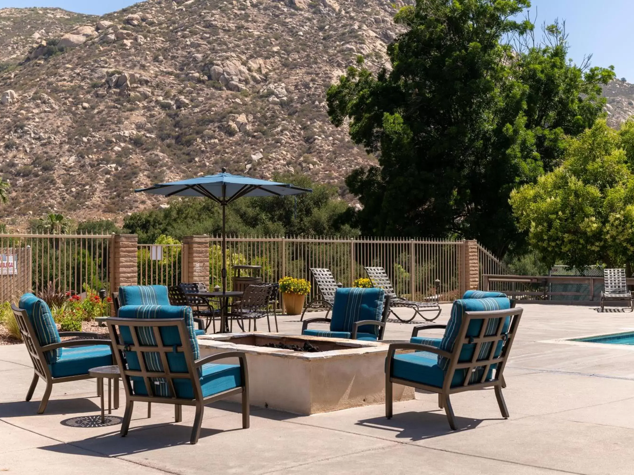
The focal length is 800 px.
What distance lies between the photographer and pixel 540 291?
27.8 metres

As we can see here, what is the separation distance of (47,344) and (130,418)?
1147 mm

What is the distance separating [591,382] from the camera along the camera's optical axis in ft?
29.1

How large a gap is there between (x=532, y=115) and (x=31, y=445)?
3152 centimetres

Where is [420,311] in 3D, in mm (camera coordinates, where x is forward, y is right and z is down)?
(18925, 2446, 1751)

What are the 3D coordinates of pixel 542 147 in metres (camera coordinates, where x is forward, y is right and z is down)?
(34.01, 9.59, -3.84)

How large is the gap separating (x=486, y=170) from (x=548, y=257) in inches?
236

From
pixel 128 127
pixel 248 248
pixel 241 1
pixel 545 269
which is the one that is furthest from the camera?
pixel 241 1

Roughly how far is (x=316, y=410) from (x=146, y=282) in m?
11.5

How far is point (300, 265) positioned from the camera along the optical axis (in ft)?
72.4

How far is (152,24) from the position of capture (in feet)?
232

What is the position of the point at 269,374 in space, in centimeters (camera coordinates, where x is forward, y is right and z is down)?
(740, -44, 128)

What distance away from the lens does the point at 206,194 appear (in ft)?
45.0

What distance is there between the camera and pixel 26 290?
53.9 feet

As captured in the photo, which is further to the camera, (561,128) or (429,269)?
(561,128)

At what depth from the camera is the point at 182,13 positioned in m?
72.4

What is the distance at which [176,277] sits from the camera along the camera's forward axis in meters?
18.0

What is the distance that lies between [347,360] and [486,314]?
1.48m

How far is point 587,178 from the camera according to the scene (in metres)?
27.2

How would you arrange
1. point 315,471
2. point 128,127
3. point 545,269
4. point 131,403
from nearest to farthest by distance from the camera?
point 315,471 < point 131,403 < point 545,269 < point 128,127

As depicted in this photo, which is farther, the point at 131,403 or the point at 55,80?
the point at 55,80

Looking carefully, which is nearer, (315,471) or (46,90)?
(315,471)

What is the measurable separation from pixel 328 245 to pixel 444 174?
11194 millimetres
